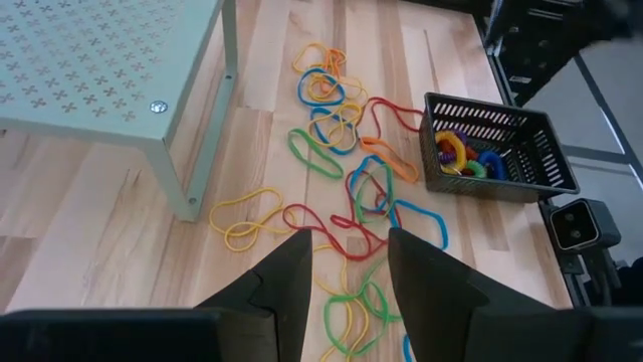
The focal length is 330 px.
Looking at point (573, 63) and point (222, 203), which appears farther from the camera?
point (573, 63)

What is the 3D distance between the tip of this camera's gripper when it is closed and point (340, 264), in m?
0.202

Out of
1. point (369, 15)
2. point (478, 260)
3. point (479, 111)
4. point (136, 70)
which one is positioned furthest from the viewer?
point (369, 15)

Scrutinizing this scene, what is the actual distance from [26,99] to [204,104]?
20.1 centimetres

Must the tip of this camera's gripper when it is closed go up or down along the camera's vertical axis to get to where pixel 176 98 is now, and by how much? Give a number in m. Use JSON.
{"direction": "up", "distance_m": 0.072}

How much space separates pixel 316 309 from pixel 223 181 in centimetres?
15.3

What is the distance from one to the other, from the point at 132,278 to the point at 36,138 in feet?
0.594

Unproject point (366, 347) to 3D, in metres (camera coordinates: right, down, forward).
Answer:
(0.036, 0.136, 0.270)

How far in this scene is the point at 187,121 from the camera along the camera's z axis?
1.170ft

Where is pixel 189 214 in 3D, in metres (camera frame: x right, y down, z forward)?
(-0.117, 0.027, 0.284)

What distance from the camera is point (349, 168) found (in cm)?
36.1

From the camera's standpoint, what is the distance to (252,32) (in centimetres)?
45.2

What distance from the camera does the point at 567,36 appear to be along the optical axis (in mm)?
592

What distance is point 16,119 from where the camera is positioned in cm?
17.2

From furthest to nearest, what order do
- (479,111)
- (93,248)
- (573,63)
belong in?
(573,63) → (479,111) → (93,248)

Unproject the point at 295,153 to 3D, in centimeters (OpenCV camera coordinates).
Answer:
(-3.0, -3.4, 35.9)

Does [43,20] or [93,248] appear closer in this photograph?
[43,20]

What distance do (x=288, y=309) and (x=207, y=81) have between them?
0.381 m

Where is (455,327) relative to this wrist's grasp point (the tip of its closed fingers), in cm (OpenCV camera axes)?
(1.6, 0.9, -4.6)

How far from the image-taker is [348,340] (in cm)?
27.1

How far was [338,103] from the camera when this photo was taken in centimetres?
40.6

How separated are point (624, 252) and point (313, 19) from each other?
167.3 cm

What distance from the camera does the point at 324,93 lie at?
1.354 ft

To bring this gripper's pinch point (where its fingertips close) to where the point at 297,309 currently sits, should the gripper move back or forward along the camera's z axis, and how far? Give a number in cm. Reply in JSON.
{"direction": "back", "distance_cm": 3.4}

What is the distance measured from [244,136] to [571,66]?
2.478 m

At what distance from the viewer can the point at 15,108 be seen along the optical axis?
6.88 inches

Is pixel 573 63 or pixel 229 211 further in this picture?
pixel 573 63
